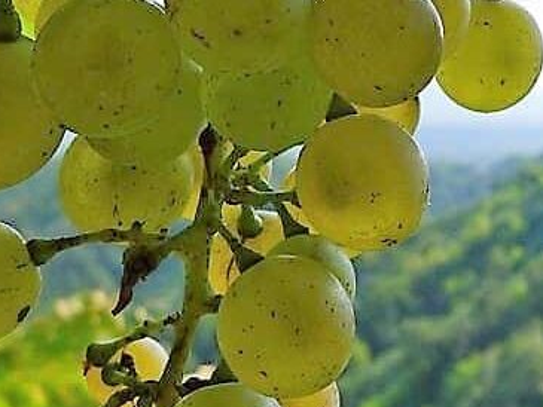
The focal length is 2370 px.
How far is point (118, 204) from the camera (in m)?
0.228
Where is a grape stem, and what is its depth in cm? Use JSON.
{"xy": [76, 241], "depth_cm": 21.6}
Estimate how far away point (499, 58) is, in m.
0.241
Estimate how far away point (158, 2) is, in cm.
20.9
